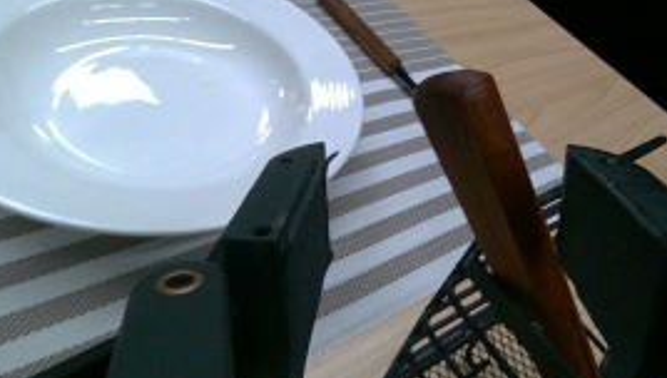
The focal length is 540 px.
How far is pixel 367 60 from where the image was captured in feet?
1.293

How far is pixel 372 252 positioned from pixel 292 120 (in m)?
0.086

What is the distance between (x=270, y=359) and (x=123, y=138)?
233 millimetres

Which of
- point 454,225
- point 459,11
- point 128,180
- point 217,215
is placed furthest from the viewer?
point 459,11

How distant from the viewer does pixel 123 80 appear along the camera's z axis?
31.1 centimetres

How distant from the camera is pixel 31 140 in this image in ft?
0.866

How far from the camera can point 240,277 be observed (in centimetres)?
7.5

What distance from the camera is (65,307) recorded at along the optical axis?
0.233 meters

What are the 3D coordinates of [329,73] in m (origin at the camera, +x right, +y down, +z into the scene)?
(-0.002, -0.068, 0.318)

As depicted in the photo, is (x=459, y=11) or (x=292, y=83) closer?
(x=292, y=83)

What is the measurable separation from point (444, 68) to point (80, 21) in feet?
0.819

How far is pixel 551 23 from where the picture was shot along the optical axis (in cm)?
52.6

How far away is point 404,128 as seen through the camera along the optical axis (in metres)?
0.356

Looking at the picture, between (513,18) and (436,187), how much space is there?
10.87 inches

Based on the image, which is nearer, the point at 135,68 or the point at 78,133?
the point at 78,133

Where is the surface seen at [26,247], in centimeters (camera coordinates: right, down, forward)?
(-12.8, 2.4, 24.4)

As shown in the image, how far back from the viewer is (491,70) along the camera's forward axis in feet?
1.427
